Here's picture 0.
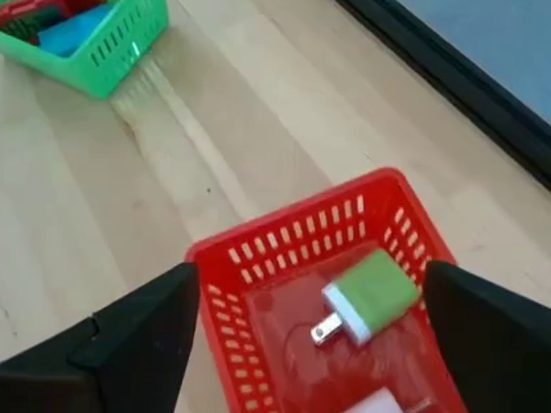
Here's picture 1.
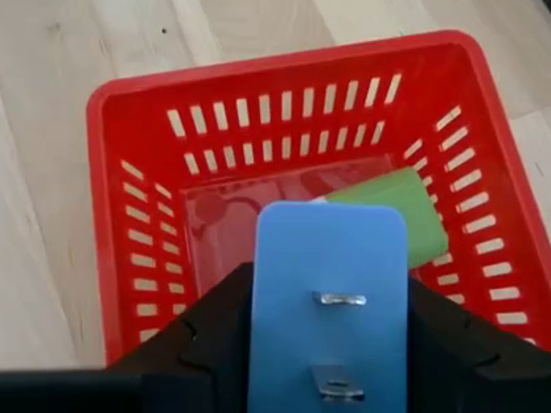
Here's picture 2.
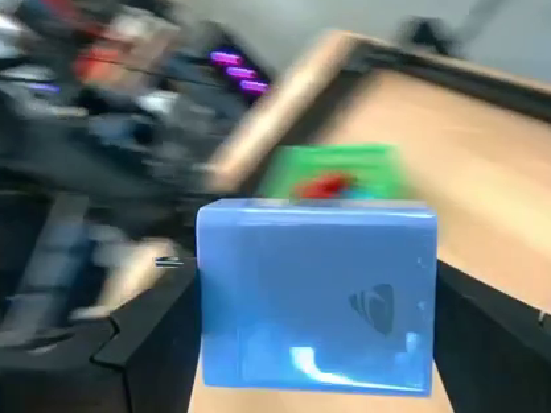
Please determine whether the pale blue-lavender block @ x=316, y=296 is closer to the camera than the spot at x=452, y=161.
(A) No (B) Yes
B
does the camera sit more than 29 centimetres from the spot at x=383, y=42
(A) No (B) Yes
B
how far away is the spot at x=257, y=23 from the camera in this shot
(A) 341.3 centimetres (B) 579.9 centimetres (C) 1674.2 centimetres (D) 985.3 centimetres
A
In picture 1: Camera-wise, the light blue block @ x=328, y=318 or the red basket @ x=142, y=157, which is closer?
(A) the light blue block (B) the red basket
A
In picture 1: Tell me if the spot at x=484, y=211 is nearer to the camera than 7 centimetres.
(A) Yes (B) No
B
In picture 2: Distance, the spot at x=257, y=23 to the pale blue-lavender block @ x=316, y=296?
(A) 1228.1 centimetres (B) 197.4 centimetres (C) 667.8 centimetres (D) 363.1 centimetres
D
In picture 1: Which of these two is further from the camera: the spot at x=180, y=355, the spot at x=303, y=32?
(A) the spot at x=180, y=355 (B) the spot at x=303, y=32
B
